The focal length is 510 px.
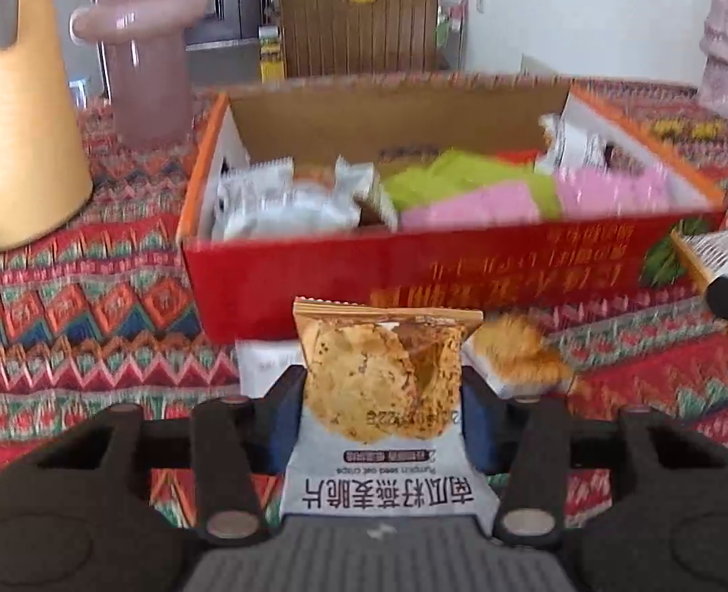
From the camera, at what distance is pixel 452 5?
198.3 cm

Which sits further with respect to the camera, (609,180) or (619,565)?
(609,180)

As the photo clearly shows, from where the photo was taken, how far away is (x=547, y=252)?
25.3cm

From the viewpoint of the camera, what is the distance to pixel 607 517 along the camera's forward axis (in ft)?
0.190

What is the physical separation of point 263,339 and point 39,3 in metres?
0.306

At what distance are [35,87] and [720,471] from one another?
421 millimetres

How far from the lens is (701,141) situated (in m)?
0.525

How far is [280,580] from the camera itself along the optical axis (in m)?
0.051

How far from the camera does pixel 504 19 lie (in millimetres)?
1589

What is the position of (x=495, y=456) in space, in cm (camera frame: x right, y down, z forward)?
(2.6, 3.3, 9.7)

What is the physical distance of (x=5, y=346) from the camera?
257mm

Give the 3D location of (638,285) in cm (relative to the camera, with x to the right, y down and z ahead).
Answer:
(17.5, -0.4, 29.0)

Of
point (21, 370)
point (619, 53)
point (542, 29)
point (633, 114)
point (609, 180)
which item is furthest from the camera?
point (542, 29)

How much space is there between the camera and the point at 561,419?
90 millimetres

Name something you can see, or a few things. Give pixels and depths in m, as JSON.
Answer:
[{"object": "patterned tablecloth", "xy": [51, 317], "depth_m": 0.280}, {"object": "oat crisp packet", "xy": [386, 398], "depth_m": 0.131}, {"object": "red cardboard box", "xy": [443, 269], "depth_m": 0.250}]

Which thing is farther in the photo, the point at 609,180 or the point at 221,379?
the point at 609,180

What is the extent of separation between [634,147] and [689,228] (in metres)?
0.118

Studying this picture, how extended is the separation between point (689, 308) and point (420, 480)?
272mm
